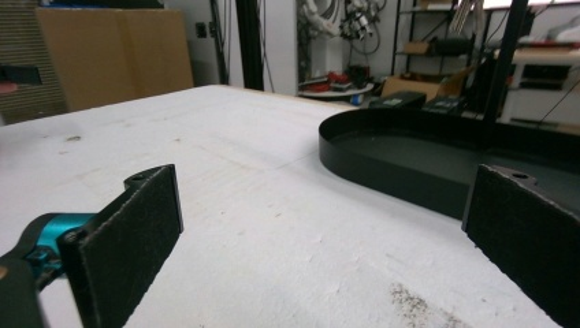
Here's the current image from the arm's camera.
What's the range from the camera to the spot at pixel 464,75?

About 244.2 centimeters.

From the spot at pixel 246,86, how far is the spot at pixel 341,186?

That's roughly 140.6 centimeters.

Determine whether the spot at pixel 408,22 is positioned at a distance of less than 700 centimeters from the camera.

yes

